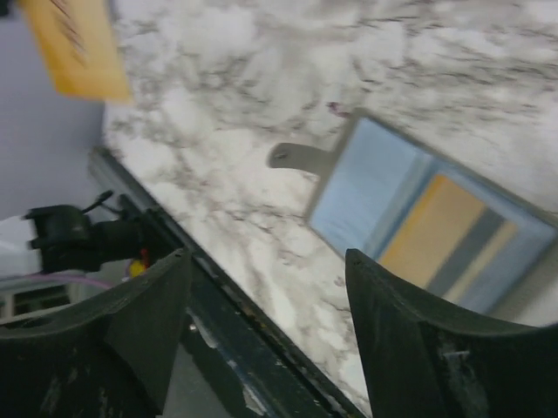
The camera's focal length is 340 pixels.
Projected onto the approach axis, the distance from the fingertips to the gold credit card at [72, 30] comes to 8.2 cm.
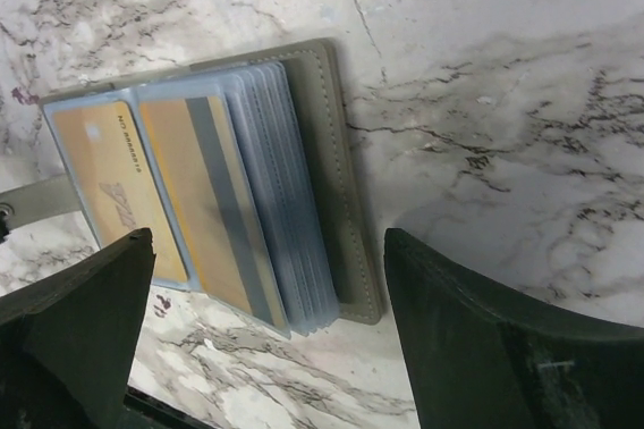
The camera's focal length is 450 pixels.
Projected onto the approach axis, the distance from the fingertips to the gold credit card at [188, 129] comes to 2.7 cm.
